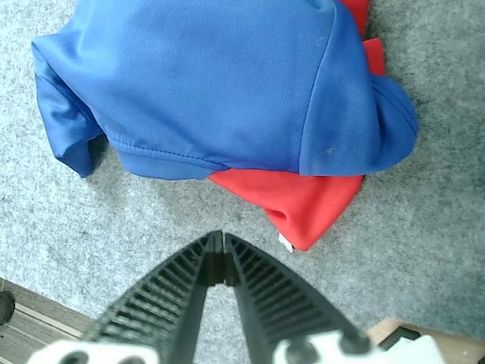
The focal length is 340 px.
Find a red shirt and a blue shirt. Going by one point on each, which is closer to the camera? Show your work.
Red shirt: pixel (303, 202), depth ≈ 23.5 cm
Blue shirt: pixel (220, 84), depth ≈ 19.8 cm
Comparison: 19.8 < 23.5
Closer: blue shirt
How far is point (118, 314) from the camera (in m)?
0.086
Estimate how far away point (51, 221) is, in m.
0.342
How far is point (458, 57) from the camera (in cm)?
22.6
